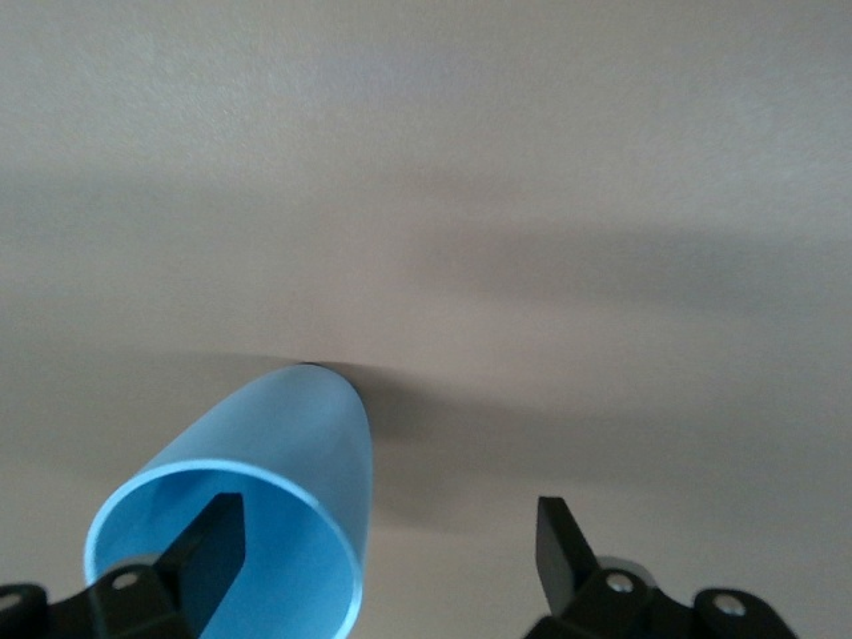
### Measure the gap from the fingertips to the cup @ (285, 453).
4.0 centimeters

